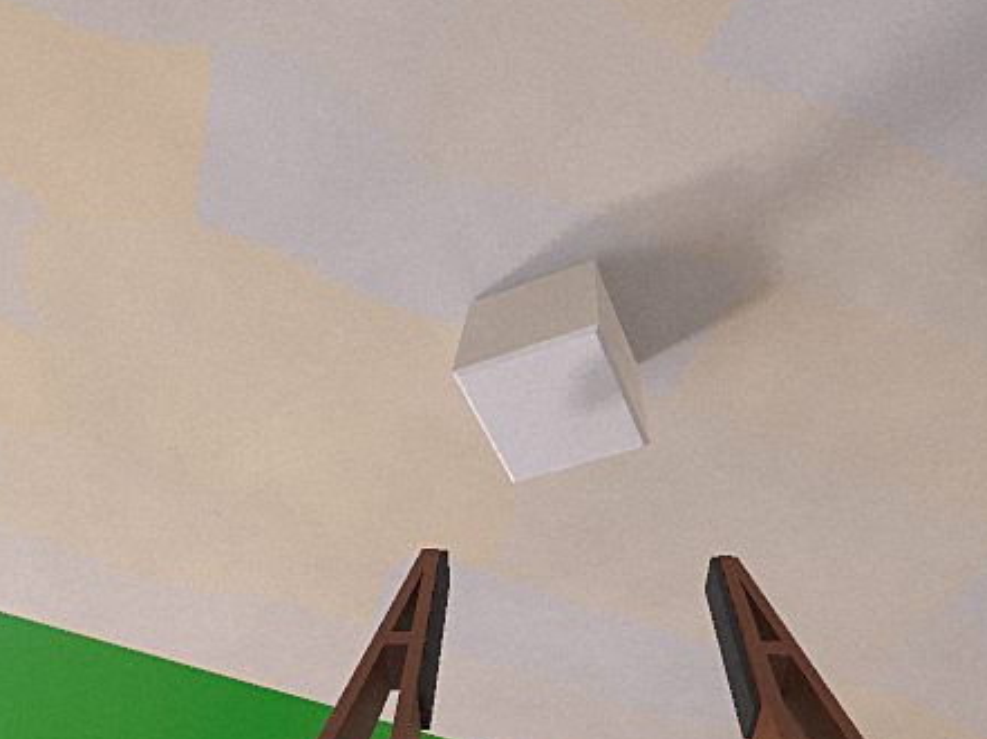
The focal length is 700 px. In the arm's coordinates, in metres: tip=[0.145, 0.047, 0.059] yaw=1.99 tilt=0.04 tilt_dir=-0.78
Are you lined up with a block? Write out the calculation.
Block: at (551, 375)
Spot straight below the gripper: (574, 386)
Offset right in the image ≈ -0.007 m
Offset up in the image ≈ 0.026 m
Image right, in the arm's axes = (cos(yaw), sin(yaw)) = (cos(1.99), sin(1.99)) = (-0.407, 0.913)
Image up, in the arm's axes = (-sin(yaw), cos(yaw)) = (-0.913, -0.407)
Move = offset right * image right + offset up * image up = -0.007 * (-0.407, 0.913) + 0.026 * (-0.913, -0.407) = (-0.021, -0.017) m
New position = tip + move = (0.145, 0.047) + (-0.021, -0.017) = (0.124, 0.030) m
Distance to move = sqrt((-0.021)^2 + (-0.017)^2) = 0.027 m
Lined up (within 0.02 m)? 0.027 >= 0.02, so no
